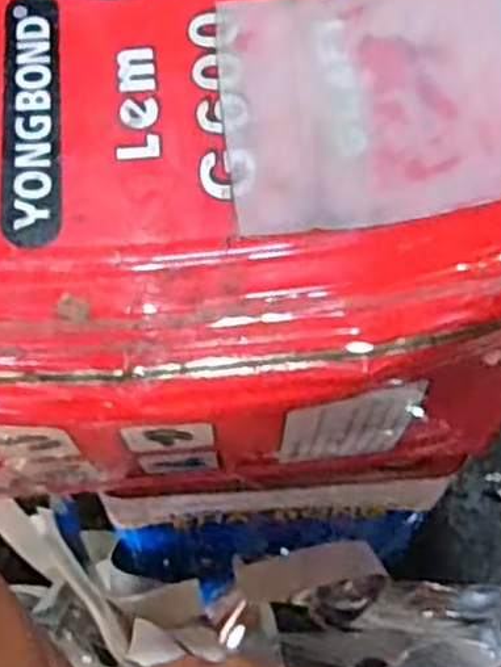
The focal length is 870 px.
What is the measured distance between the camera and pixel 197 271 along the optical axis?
0.368 meters

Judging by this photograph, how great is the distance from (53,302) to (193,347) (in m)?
0.061

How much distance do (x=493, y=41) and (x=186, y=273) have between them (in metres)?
0.170

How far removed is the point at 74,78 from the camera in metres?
0.400

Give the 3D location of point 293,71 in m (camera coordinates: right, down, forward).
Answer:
(0.020, -0.123, 0.402)

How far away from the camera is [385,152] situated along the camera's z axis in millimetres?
380

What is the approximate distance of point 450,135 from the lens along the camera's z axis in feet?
1.222

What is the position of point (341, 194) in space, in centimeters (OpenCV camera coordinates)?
(3.9, -6.0, 37.6)

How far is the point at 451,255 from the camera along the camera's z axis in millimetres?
352

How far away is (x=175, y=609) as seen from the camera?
1.977 feet

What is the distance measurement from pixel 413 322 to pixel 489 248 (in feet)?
0.138

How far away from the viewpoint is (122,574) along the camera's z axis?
0.672m

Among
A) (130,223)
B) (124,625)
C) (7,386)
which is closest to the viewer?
(7,386)

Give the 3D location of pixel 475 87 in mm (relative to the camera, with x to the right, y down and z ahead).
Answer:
(97, -107, 376)

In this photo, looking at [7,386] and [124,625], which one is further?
[124,625]

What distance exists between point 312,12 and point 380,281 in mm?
147

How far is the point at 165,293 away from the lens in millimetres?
363

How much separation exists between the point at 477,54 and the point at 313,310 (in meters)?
0.138

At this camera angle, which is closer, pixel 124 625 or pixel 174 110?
pixel 174 110

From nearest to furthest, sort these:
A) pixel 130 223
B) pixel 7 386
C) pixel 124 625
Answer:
pixel 7 386, pixel 130 223, pixel 124 625

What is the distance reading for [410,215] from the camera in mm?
366

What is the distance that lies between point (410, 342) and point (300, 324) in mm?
44
